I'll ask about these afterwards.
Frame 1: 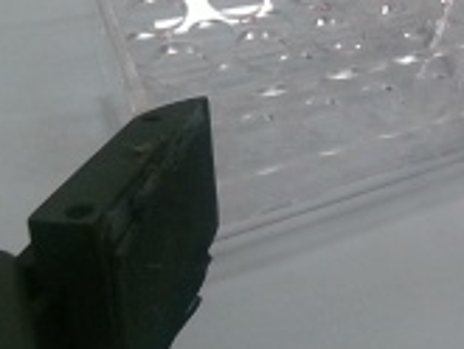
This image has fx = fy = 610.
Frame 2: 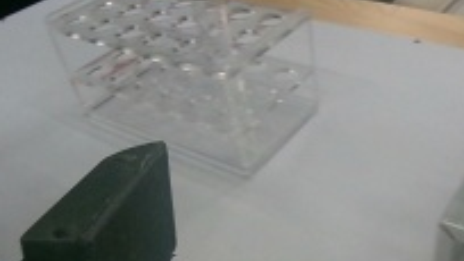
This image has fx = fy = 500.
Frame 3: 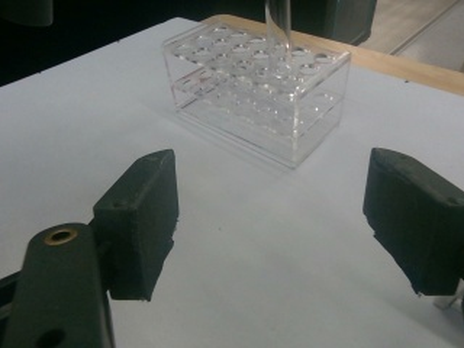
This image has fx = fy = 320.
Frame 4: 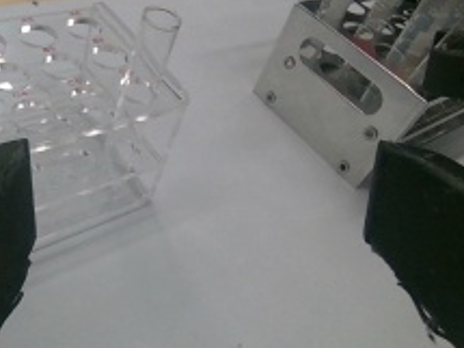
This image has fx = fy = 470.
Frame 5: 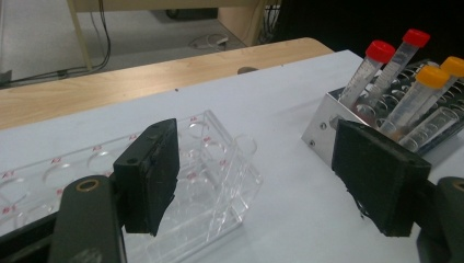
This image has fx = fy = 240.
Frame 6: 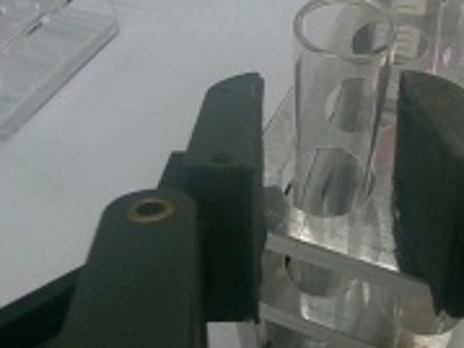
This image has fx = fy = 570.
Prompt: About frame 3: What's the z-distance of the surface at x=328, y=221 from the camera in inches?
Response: around 9.0 inches

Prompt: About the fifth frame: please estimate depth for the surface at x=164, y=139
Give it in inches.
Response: around 3.6 inches

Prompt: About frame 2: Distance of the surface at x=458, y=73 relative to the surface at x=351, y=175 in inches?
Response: around 5.3 inches

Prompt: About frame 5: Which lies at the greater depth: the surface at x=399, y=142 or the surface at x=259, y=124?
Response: the surface at x=259, y=124

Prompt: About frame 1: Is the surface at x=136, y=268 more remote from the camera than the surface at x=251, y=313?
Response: nope

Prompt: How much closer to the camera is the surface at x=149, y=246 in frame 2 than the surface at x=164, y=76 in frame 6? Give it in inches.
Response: 6.6 inches

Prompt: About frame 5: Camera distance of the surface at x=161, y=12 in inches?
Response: around 84.6 inches

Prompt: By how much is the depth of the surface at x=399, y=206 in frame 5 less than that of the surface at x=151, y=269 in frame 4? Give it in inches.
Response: 6.7 inches

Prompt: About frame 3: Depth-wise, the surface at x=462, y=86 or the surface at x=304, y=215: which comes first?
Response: the surface at x=304, y=215

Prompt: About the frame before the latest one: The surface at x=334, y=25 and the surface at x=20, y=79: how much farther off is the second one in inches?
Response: around 6.7 inches

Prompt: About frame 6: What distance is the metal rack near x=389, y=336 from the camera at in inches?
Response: around 4.7 inches

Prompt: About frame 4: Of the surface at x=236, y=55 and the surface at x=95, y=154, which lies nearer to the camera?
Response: the surface at x=95, y=154

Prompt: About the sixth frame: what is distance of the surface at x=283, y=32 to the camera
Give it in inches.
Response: around 10.6 inches

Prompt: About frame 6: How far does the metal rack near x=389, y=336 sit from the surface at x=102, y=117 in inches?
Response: around 6.3 inches

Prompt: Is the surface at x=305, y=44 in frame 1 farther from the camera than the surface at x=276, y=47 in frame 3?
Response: nope

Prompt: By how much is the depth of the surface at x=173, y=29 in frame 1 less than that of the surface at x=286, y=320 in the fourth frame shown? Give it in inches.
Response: 2.0 inches

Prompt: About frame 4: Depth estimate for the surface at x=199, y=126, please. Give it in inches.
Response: around 12.1 inches

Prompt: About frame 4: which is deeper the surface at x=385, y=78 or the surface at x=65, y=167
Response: the surface at x=385, y=78

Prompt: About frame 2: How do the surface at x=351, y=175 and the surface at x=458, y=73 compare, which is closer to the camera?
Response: the surface at x=351, y=175

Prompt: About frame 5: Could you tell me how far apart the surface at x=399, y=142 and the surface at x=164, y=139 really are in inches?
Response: around 8.6 inches

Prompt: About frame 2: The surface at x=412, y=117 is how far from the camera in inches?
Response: around 12.6 inches

